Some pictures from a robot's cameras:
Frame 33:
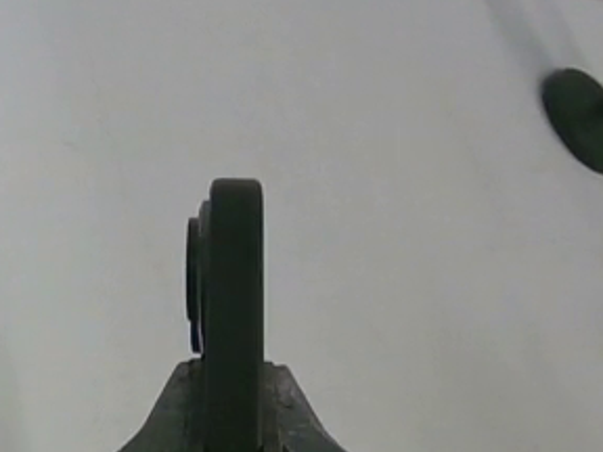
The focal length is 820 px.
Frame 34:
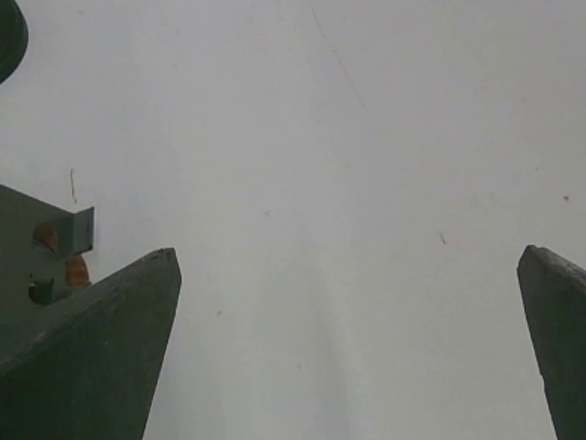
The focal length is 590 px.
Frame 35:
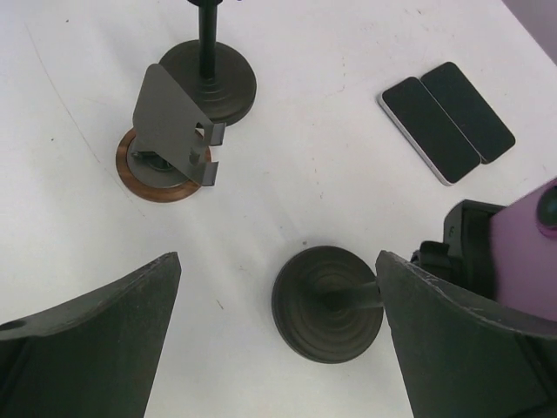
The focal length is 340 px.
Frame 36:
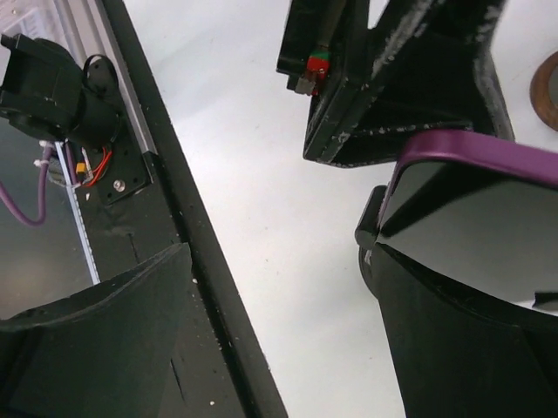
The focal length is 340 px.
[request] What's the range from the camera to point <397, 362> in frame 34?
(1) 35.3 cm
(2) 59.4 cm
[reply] (1)
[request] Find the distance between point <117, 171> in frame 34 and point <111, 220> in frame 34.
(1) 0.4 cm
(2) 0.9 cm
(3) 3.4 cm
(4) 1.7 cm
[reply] (3)
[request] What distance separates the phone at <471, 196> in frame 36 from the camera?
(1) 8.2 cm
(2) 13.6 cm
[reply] (1)
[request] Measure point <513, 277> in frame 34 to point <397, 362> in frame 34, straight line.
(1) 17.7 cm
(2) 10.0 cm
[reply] (2)
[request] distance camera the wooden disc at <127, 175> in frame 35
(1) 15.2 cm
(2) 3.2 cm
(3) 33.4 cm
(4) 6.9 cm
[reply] (3)
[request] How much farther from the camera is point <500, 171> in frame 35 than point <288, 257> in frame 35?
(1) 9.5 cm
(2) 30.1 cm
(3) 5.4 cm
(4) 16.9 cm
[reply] (1)
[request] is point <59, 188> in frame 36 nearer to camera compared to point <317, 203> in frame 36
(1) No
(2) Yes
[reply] (1)
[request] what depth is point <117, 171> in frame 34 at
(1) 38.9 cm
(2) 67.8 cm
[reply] (1)
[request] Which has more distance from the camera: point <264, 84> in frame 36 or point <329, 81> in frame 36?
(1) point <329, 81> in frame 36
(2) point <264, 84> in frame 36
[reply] (2)
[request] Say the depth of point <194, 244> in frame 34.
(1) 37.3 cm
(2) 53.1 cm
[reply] (1)
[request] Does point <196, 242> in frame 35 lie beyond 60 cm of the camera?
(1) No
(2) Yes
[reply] (1)
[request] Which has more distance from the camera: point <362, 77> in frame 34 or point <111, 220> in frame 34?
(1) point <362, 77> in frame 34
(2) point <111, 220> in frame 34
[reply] (1)
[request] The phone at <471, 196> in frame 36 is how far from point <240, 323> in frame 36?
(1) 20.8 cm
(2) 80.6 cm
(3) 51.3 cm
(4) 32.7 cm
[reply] (4)
